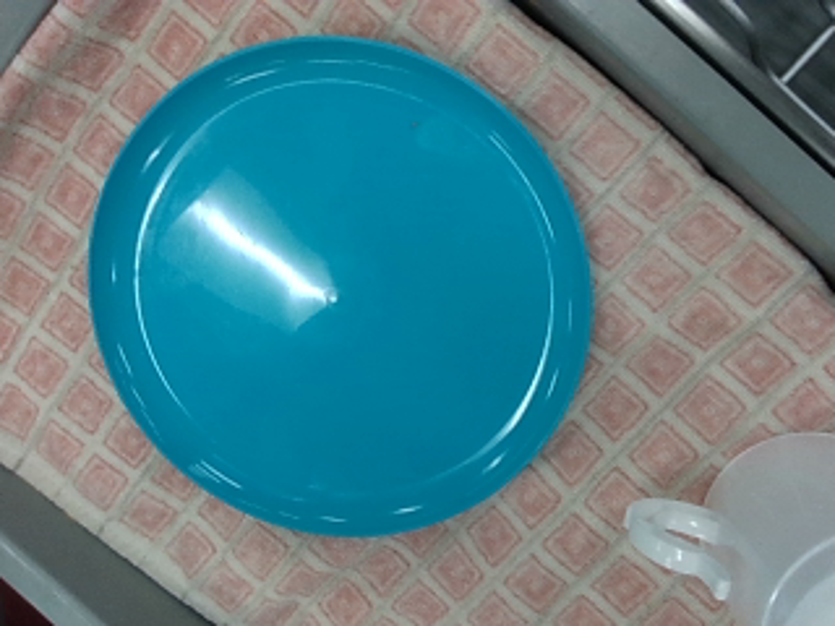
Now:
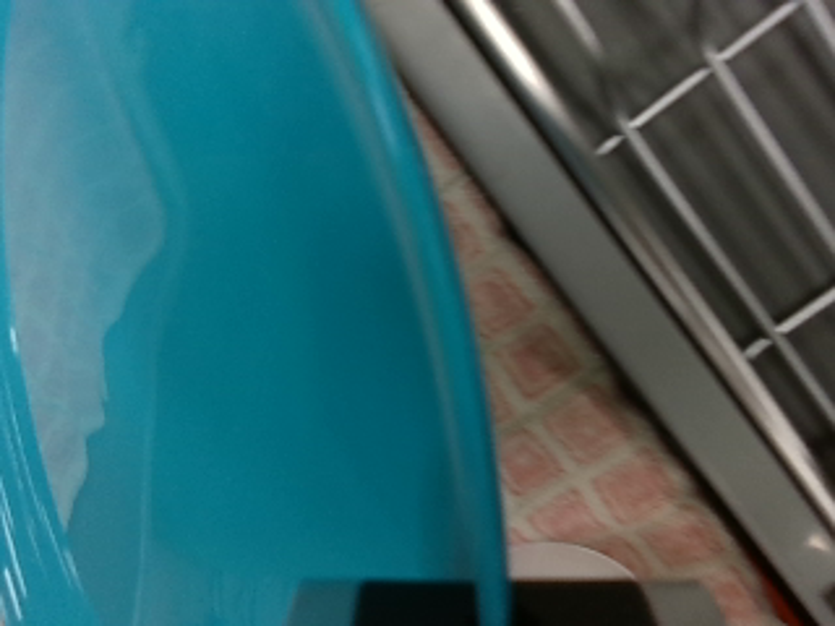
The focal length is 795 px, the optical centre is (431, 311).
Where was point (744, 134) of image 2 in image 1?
out of view
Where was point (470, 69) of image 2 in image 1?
[672, 42]
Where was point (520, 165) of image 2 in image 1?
[723, 107]
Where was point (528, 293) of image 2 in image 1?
[735, 219]
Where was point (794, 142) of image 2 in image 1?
out of view
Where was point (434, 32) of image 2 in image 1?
[640, 21]
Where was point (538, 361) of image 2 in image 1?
[754, 274]
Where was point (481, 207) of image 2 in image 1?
[685, 156]
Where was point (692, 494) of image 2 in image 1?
out of view
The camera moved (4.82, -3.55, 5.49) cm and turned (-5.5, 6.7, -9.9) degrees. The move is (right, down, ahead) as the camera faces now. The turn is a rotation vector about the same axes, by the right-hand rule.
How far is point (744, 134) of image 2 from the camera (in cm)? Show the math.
Match in image 1: out of view, so can't triangulate
Estimated depth: about 25.8 cm
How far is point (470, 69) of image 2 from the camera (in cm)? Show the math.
Match in image 1: (672, 42)
Lens distortion: small
Corrected for the turn = (672, 42) rotated by (5.5, -6.7, 9.9) degrees = (629, 3)
Disparity in x = 629 - 470 = 159 px
Pixels from centre = 629 - 431 = 198 px
Depth = (focal length * move right - pixels from centre * move ahead) / disparity = (795 * 4.82 - 198 * 5.49) / 159 = (3831.9 - 1087.02) / 159 = 2744.88 / 159 = 17.3 cm
